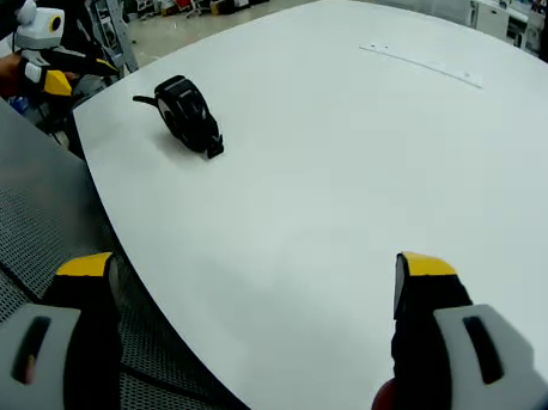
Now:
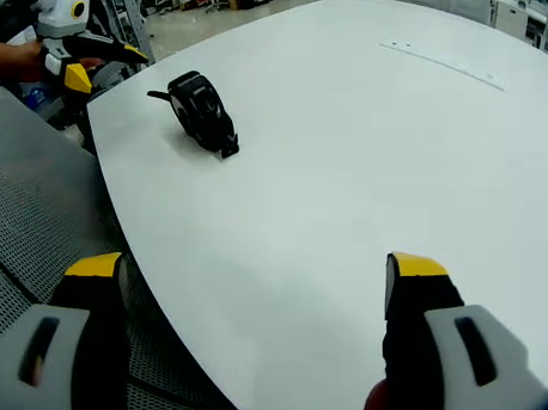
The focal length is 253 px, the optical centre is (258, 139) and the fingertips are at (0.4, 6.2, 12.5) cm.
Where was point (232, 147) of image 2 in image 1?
[217, 147]
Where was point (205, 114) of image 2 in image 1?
[190, 115]
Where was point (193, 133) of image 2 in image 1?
[179, 134]
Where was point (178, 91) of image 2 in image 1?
[165, 94]
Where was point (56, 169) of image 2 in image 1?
[46, 172]
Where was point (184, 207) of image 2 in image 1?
[173, 206]
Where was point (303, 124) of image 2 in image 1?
[285, 125]
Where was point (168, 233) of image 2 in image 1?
[158, 231]
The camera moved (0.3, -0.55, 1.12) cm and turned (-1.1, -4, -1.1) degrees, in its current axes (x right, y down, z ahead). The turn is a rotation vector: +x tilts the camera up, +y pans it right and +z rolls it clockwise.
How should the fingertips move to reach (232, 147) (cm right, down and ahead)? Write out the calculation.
In image 1: (217, 147)
Lens distortion: small
Without the rotation = (217, 147) rotated by (1.1, 4, 1.1) degrees = (235, 141)
Parallax in y = 141 - 147 = -6 px, too small to triangulate
Depth ~ 29.1 cm
Right of the camera = (x - centre x) * depth / focal length = (232 - 258) * 29.1 / 253 = -3.0 cm
Down from the camera = (y - centre y) * depth / focal length = (147 - 139) * 29.1 / 253 = 0.9 cm
From the fingertips = (right, down, depth) - fingertips = (-3.0, 0.9, 29.1) - (0.4, 6.2, 12.5) = (-3.4, -5.3, 16.6) cm
Between the fingers? no
